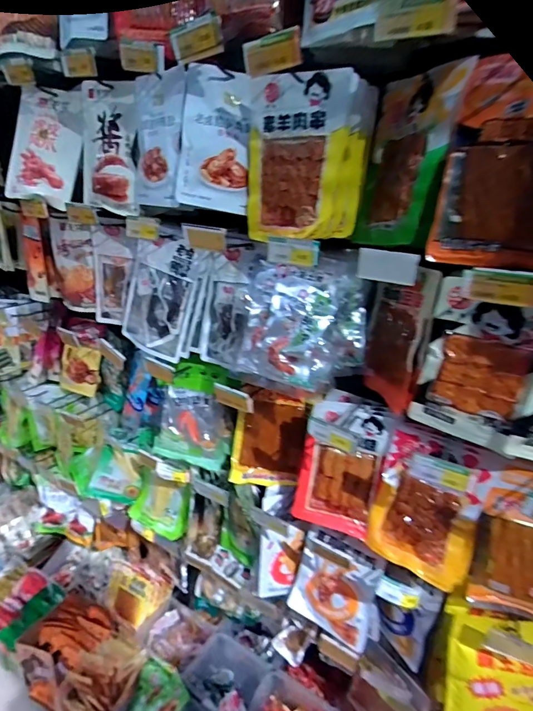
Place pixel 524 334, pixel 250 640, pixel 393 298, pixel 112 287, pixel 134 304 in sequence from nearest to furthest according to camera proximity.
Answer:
pixel 524 334, pixel 393 298, pixel 134 304, pixel 112 287, pixel 250 640

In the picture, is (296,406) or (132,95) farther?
(296,406)

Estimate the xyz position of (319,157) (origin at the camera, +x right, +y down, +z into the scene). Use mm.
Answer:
(83, -309, 603)

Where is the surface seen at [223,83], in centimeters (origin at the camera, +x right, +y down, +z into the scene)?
(-7.3, -46.6, 66.3)

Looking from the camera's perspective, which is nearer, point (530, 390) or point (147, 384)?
point (530, 390)

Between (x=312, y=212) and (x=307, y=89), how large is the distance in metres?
0.178

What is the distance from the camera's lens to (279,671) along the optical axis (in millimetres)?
1142

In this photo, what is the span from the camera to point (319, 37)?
22.93 inches

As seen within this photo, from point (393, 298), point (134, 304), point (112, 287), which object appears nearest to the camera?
point (393, 298)

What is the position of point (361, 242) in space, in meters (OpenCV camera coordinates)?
(0.163, -0.193, 0.663)

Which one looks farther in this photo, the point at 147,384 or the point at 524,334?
the point at 147,384

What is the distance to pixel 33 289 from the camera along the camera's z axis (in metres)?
1.143

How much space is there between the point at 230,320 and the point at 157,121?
39.7 centimetres

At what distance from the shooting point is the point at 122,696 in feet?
3.580

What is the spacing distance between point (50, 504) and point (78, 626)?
1.264 ft

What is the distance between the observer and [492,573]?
26.61 inches

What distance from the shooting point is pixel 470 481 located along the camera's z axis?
0.565 metres

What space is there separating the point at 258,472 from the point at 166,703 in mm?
734

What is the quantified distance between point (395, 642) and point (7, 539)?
1453mm

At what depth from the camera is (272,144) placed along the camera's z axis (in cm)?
65.0

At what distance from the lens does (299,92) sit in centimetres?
60.0

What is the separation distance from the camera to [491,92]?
1.656ft

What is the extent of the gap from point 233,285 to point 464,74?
0.514 m
